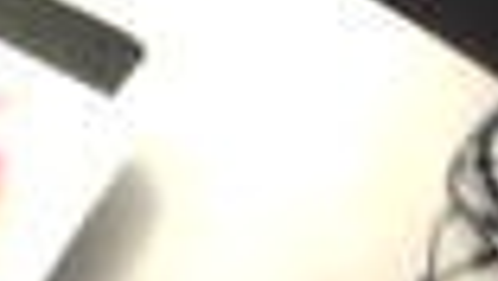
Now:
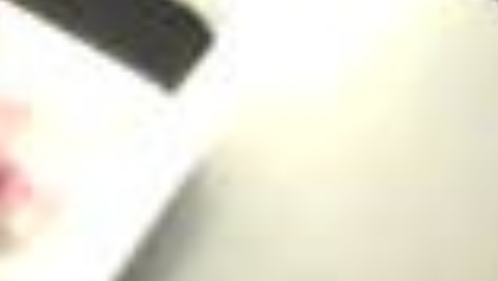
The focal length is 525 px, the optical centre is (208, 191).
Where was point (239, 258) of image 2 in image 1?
[191, 228]
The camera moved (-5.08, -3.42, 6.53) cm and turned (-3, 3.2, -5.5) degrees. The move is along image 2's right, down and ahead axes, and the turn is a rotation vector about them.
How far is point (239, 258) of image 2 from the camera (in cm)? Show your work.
Same point in image 1: (191, 228)
Lens distortion: small
Without the rotation = (191, 228) rotated by (3, -3.2, 5.5) degrees = (160, 197)
Parallax in x = 160 - 239 = -79 px
Pixels from centre = 160 - 208 = -48 px
Depth = (focal length * move right - pixels from centre * move ahead) / parallax = (525 * (-5.08) - (-48) * 6.53) / (-79) = (-2667 - (-313.44)) / (-79) = -2353.56 / (-79) = 29.8 cm
